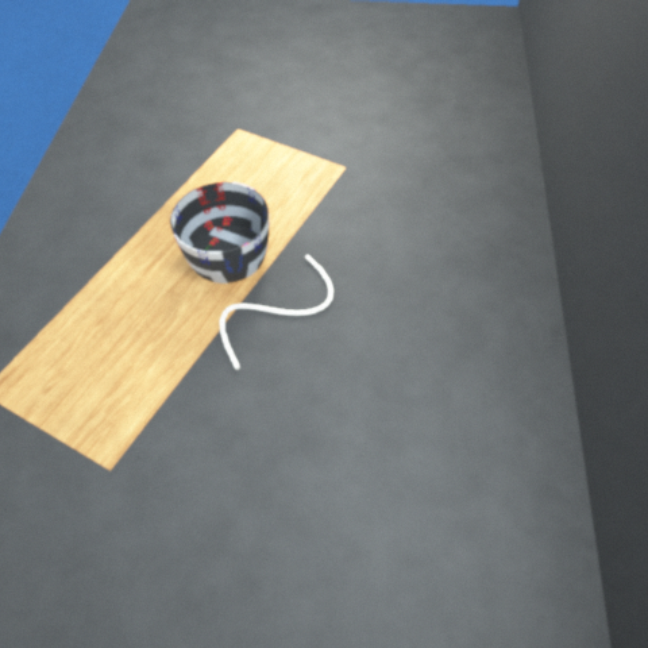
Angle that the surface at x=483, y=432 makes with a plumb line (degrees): 90
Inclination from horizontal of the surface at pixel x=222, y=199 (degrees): 84
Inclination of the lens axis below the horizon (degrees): 55
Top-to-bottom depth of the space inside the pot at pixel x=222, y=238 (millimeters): 81
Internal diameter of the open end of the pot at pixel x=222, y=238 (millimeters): 142
